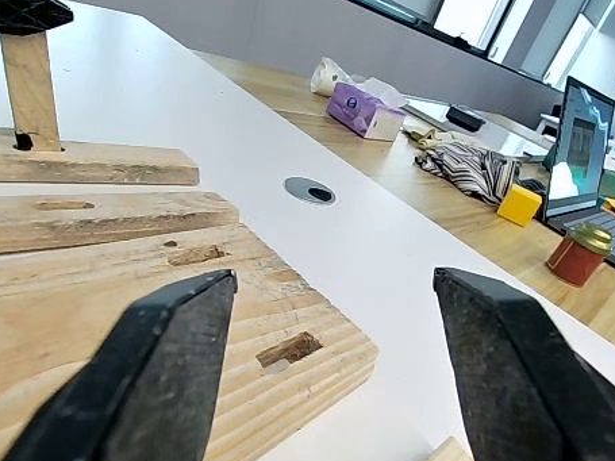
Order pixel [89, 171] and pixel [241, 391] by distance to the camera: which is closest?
Pixel [241, 391]
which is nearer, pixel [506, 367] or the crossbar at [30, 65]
Pixel [506, 367]
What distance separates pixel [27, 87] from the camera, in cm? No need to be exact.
30 cm
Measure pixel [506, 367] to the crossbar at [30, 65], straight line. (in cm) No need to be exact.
35 cm
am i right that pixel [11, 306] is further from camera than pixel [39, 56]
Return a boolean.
False
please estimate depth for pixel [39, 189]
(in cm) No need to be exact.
31 cm
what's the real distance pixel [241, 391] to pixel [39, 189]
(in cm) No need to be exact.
23 cm
